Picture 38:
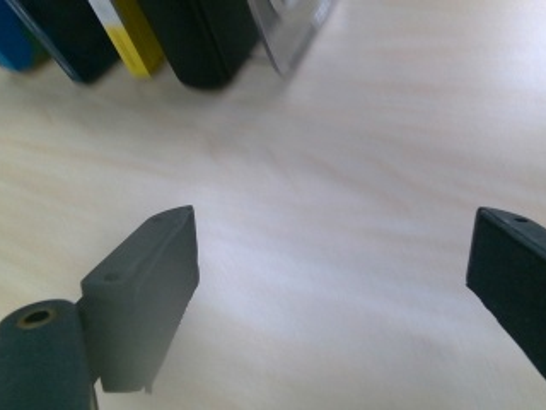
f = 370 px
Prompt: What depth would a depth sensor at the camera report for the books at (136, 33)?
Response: approx. 24.0 centimeters

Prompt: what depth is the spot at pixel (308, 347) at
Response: approx. 15.2 centimeters

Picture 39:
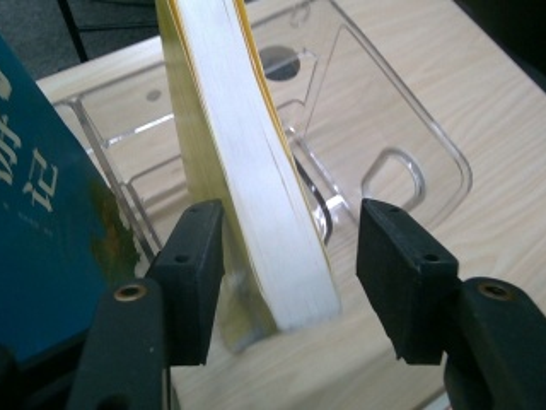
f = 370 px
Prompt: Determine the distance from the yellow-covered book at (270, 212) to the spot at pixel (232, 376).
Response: approx. 19.9 centimeters

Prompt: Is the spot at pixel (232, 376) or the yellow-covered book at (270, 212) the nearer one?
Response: the yellow-covered book at (270, 212)

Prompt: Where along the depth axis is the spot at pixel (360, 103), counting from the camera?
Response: approx. 24.1 centimeters

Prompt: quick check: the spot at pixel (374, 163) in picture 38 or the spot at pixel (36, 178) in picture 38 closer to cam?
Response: the spot at pixel (374, 163) in picture 38

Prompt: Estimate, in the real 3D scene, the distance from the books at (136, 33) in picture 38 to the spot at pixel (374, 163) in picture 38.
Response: approx. 17.1 centimeters

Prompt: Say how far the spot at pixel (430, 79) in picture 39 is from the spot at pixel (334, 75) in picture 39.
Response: approx. 20.9 centimeters

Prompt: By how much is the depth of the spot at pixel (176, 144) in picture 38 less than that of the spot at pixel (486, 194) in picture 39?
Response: 13.9 centimeters

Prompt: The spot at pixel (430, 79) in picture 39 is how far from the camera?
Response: approx. 40.8 centimeters

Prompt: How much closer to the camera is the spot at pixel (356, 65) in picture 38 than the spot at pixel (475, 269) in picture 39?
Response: 10.5 centimeters

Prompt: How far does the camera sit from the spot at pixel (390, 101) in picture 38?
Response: approx. 21.0 centimeters

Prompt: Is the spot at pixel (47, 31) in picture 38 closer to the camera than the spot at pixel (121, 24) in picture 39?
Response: yes

